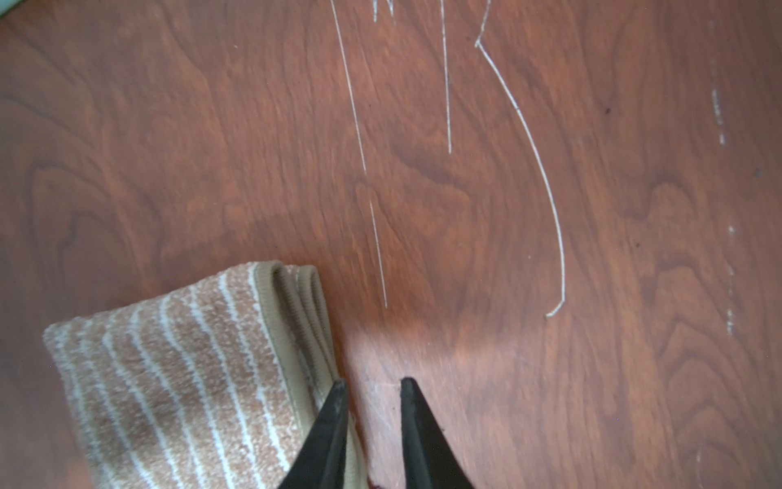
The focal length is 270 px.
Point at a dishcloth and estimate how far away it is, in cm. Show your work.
Position in the image: (177, 381)
Edge pixels: (78, 433), (334, 352)
Size in pixels = √((334 − 78)² + (433 − 352)²) = 269 px
Actual size ≈ 12.5 cm
Distance from the camera = focal length × actual size ÷ size in pixels = 270 × 12.5 ÷ 269 = 12.5 cm
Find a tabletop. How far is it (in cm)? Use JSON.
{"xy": [550, 211], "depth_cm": 12.0}
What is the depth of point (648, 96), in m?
0.114
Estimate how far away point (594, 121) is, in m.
0.117
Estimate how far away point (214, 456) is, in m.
0.127
